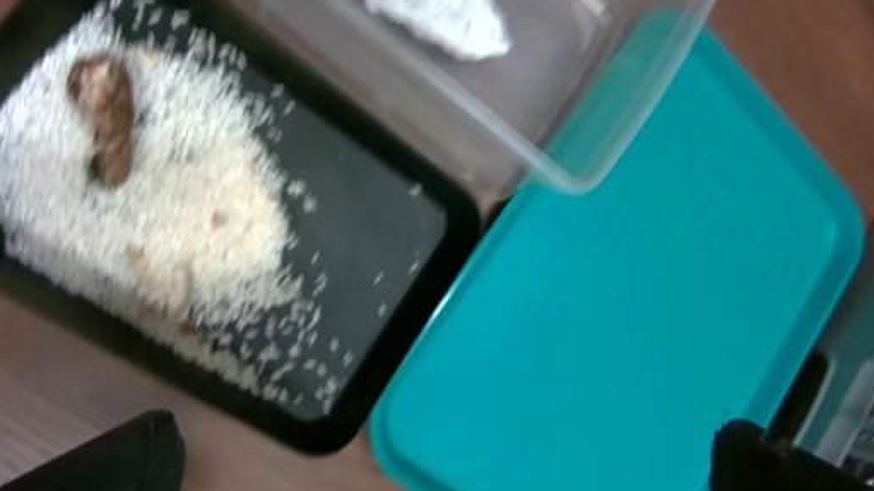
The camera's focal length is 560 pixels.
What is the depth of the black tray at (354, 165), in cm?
32.9
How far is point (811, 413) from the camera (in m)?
0.457
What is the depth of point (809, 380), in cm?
47.7
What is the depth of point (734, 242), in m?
0.468
